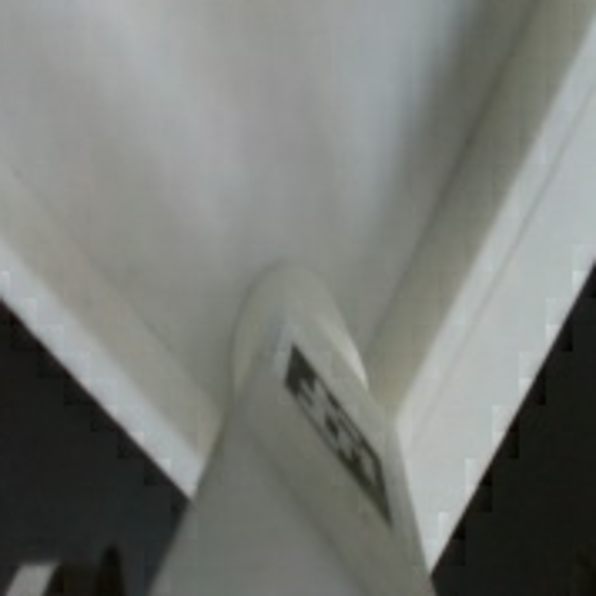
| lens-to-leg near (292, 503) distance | 5cm |
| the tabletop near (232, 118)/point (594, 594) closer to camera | point (594, 594) |
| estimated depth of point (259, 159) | 14cm |
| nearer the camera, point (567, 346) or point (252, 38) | point (252, 38) |
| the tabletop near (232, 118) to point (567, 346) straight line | 12cm |
